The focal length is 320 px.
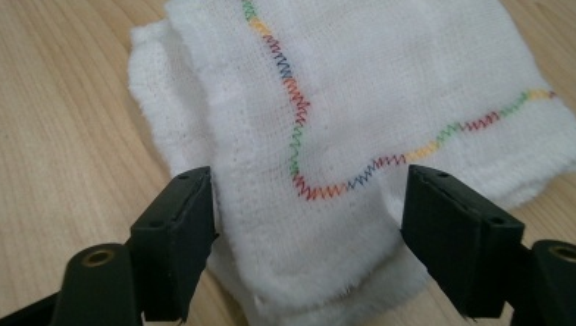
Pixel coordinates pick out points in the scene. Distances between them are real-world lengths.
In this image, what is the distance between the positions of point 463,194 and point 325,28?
85 millimetres

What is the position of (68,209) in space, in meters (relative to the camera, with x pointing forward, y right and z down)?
(0.110, -0.077, 0.016)

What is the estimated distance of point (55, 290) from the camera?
0.100 m

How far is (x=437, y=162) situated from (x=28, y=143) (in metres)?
0.147

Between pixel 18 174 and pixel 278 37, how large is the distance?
0.107 metres

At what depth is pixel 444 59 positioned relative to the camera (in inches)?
5.14

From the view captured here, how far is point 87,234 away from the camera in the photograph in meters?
0.108

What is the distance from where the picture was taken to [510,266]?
6.5cm

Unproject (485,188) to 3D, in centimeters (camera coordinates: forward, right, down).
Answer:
(10.6, 6.5, 0.8)

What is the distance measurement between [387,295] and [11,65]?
0.170 m

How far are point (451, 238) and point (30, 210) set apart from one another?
0.431 feet

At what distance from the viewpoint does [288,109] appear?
0.114 metres

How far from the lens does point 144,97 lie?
0.126 meters

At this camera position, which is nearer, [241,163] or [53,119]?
[241,163]

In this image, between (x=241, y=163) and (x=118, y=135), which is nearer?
(x=241, y=163)

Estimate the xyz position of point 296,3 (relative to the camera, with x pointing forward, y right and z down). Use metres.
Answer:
(0.130, 0.003, -0.065)

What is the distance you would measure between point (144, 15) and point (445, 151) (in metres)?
0.142

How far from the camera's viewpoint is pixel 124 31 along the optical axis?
14.1 cm

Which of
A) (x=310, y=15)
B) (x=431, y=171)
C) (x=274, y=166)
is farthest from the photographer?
(x=310, y=15)

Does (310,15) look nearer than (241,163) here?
No

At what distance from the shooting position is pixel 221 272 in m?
0.103

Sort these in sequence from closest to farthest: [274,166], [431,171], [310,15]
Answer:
[431,171]
[274,166]
[310,15]

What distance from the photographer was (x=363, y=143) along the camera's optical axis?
12.0 centimetres
